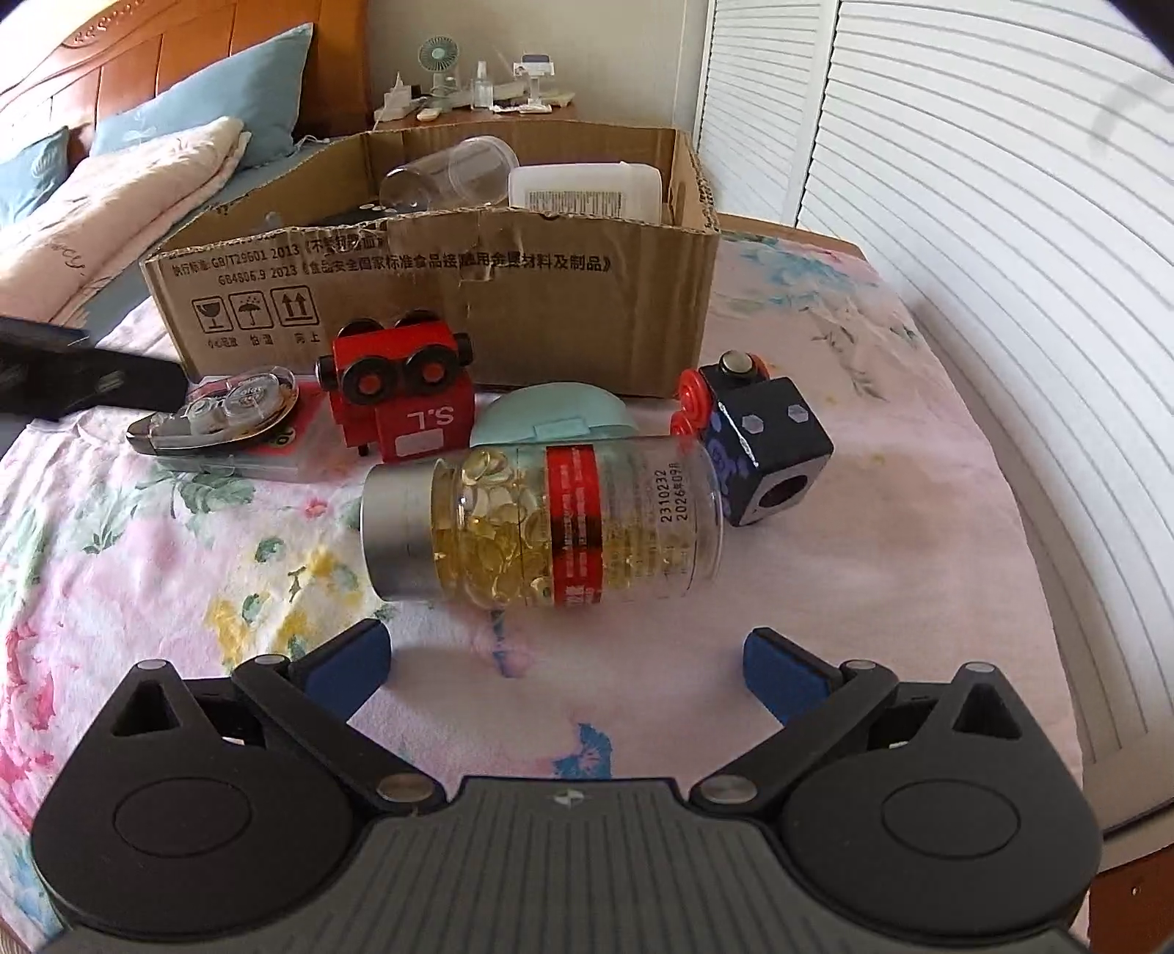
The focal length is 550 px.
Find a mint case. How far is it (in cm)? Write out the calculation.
Position in the image: (551, 423)
Edge pixels: (478, 416), (626, 409)
Apparent size = √((626 − 478)² + (416 − 409)²) = 148 px
Physical size ≈ 5.2 cm
Depth = focal length × physical size / apparent size = 550 × 5.2 / 148 = 19.3 cm
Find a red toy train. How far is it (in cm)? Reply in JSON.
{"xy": [400, 397], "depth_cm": 17.4}
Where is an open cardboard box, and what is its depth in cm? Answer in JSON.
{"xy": [514, 294], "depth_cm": 18.4}
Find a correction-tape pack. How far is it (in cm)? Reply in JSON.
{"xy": [221, 419], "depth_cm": 18.6}
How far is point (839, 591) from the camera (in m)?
0.160
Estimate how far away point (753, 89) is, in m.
0.780
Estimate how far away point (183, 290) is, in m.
0.186
